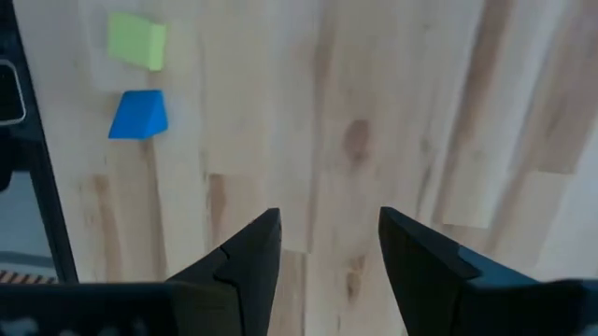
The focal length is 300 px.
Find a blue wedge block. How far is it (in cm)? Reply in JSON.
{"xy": [138, 114], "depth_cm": 21.4}
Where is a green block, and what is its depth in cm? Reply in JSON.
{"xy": [135, 41], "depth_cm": 21.2}
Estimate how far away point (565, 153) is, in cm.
21.1
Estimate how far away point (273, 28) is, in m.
0.203
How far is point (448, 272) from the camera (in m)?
0.064
